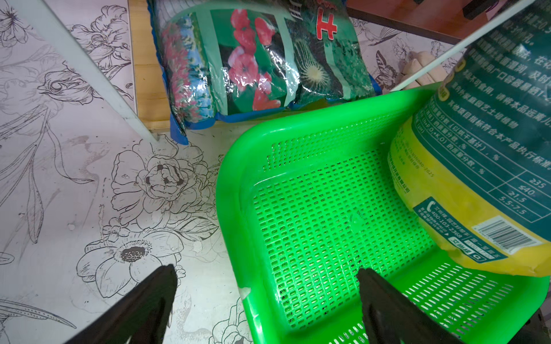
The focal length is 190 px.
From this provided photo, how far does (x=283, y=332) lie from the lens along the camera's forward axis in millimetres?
226

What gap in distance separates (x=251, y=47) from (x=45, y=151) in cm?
24.1

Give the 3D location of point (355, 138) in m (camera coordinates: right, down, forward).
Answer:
(0.116, -0.038, 0.253)

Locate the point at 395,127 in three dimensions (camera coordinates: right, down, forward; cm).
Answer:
(18.5, -5.6, 27.8)

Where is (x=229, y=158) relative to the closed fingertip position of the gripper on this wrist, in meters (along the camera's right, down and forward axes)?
(-0.031, -0.059, 0.067)

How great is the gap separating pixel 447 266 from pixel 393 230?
8.2 cm

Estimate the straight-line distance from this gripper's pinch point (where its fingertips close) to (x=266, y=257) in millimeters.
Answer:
151

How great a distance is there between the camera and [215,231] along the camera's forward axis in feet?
0.775

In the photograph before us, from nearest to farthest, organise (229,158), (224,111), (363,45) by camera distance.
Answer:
(229,158) → (224,111) → (363,45)

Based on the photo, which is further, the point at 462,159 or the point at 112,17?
the point at 112,17

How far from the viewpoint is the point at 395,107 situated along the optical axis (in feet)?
0.742

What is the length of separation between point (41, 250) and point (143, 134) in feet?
0.467

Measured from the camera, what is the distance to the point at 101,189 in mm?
213

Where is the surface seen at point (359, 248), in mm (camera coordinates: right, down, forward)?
(132, 106, 274)

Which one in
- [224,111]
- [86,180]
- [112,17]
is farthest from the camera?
[112,17]

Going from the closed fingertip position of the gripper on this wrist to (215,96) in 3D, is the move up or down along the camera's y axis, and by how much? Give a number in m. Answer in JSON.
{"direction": "up", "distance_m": 0.111}

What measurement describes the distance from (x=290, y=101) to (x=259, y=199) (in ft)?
0.392

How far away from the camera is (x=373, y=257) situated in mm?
276

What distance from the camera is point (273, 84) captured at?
0.183m

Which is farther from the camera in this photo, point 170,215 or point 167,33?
point 170,215

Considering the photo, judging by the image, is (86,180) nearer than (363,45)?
Yes

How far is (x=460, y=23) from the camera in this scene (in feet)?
1.408

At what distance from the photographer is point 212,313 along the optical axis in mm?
218

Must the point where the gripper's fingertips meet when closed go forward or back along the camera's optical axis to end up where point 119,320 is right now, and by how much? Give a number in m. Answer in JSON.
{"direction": "back", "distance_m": 0.035}

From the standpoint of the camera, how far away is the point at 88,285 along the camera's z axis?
0.194 metres

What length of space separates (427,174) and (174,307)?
315mm

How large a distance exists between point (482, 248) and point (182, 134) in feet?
1.054
